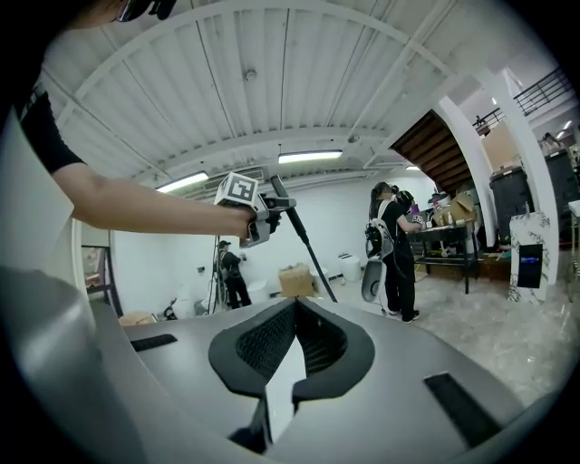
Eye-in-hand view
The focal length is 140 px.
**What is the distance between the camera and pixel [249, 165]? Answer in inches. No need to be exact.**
Approx. 96 inches

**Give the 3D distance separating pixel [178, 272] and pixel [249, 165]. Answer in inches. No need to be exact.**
Approx. 128 inches

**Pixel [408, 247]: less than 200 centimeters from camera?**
Yes

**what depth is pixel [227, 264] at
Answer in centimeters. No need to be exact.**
Approx. 244 centimeters

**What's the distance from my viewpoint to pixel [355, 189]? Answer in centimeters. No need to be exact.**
Approx. 372 centimeters

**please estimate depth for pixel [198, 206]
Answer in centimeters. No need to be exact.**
Approx. 22 centimeters

